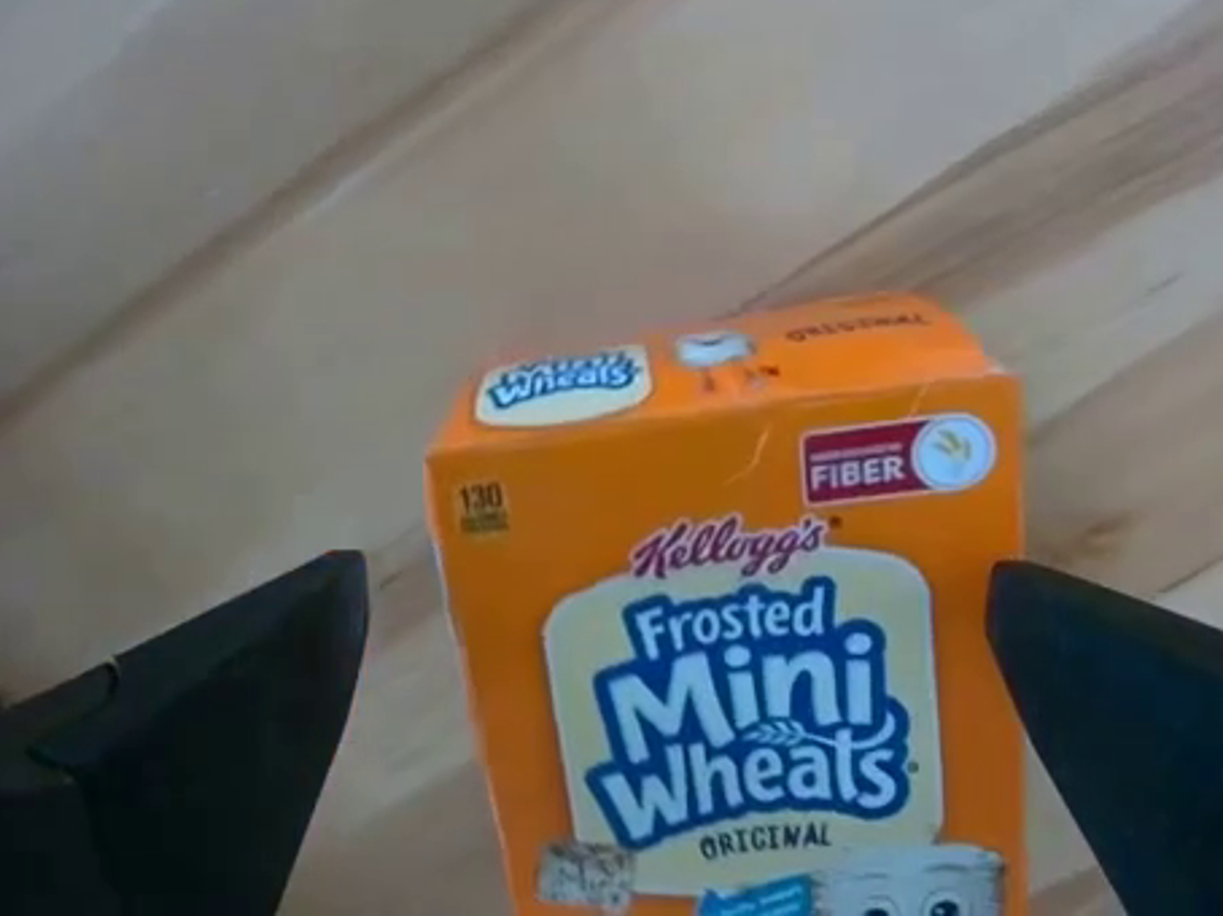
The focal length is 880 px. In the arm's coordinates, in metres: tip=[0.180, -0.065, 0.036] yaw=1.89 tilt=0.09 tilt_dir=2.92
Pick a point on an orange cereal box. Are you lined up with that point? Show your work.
Orange cereal box: pixel (734, 629)
Where the gripper would land: (683, 591)
Error right in the image ≈ 0.006 m
Error up in the image ≈ -0.004 m
Image right, in the arm's axes = (cos(yaw), sin(yaw)) = (cos(1.89), sin(1.89)) = (-0.314, 0.949)
Image up, in the arm's axes = (-sin(yaw), cos(yaw)) = (-0.949, -0.314)
Move = error right × image right + error up × image up = 0.006 × (-0.314, 0.949) + (-0.004) × (-0.949, -0.314) = (0.002, 0.007) m
New position = tip + move = (0.180, -0.065) + (0.002, 0.007) = (0.182, -0.058) m
Length of the move = √(0.002² + 0.007²) = 0.007 m
Lined up (within 0.02 m)? 0.007 < 0.02, so yes
